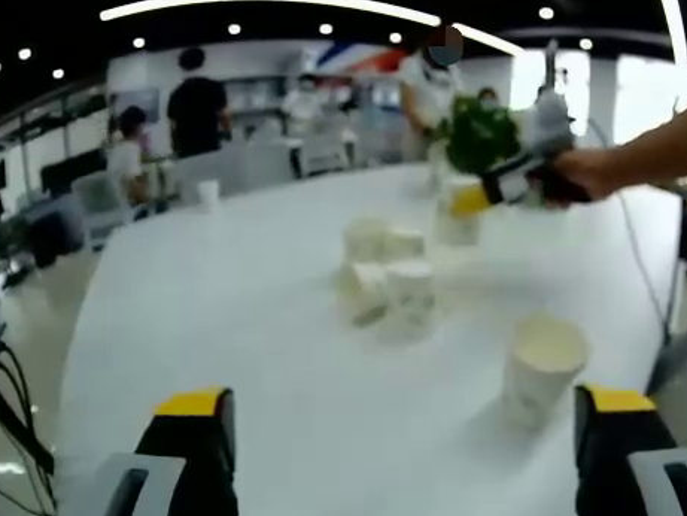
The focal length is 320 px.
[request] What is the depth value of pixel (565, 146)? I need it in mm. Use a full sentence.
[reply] Pixel (565, 146) appears at a camera distance of 310 mm.
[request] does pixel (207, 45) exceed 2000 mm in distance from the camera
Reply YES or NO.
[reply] YES.
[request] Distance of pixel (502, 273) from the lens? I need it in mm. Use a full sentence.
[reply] Pixel (502, 273) has a depth from the camera of 496 mm.
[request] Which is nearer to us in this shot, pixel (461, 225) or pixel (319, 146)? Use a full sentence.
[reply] Comparing pixel (461, 225) with pixel (319, 146), the nearer to the camera is pixel (461, 225).
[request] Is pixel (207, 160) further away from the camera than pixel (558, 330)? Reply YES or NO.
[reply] YES.
